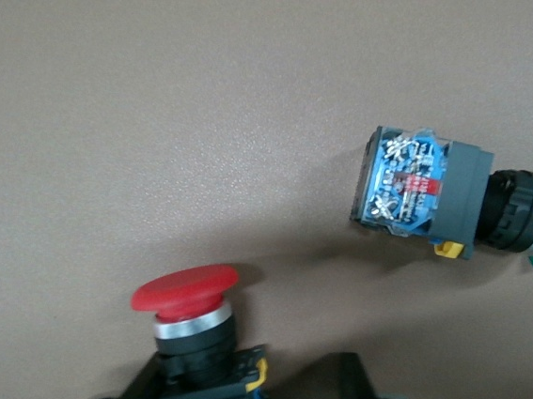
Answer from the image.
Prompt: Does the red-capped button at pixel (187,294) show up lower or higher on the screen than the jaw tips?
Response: higher

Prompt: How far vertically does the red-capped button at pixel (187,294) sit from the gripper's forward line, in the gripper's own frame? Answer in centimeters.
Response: up: 4.3 centimetres

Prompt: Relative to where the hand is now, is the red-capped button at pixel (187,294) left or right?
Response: left

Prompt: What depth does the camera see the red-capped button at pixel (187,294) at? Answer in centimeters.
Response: 12.7 centimetres

